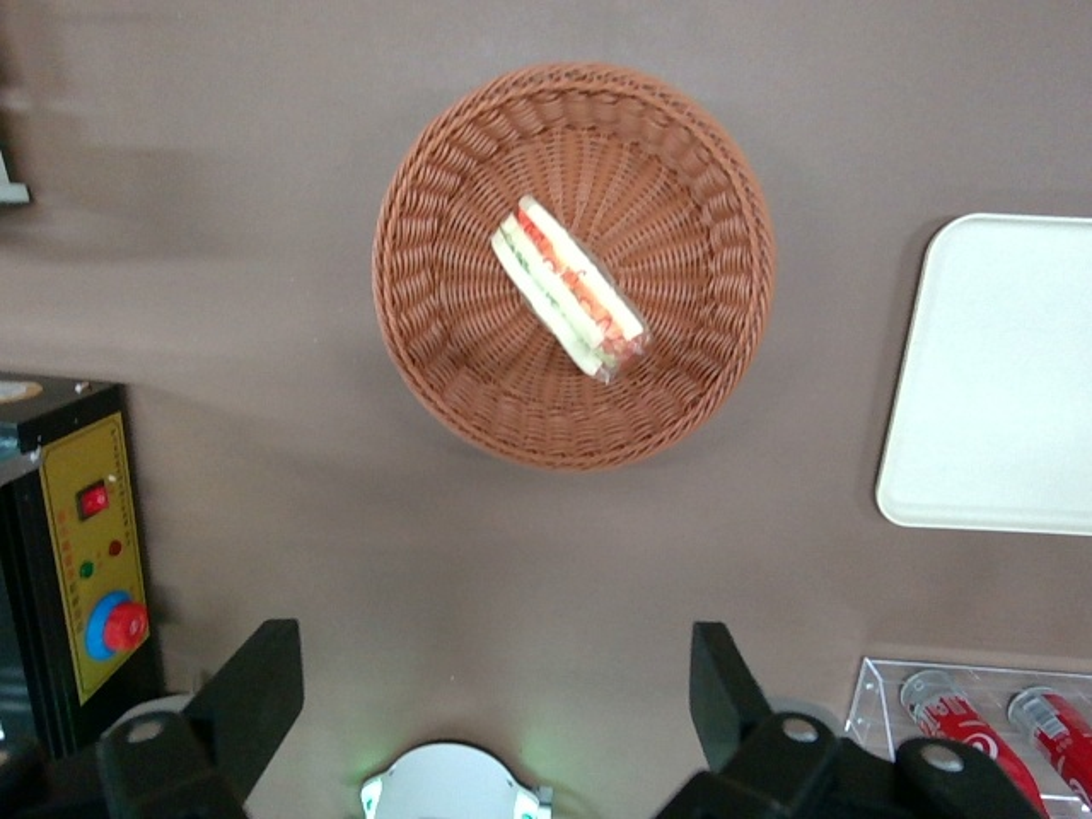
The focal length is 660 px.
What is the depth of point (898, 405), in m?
0.553
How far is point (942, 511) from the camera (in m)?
0.587
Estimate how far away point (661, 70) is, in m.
0.486
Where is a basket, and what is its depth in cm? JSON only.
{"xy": [635, 169], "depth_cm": 49.7}
